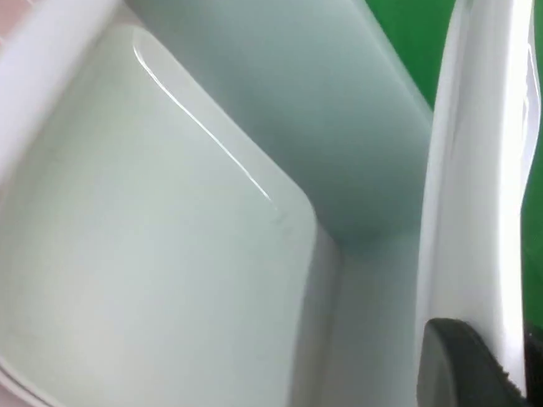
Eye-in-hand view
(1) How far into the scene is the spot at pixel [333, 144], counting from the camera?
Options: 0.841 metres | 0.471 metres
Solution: 0.471 metres
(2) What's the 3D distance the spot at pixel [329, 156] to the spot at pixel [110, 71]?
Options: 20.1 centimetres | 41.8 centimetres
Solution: 20.1 centimetres
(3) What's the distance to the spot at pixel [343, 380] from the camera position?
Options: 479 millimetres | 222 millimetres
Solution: 479 millimetres
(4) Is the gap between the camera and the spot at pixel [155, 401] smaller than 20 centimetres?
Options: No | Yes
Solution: No
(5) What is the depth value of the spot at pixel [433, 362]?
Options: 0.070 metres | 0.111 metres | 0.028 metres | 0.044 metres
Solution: 0.111 metres
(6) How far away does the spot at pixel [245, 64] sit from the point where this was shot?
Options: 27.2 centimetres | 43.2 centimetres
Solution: 43.2 centimetres
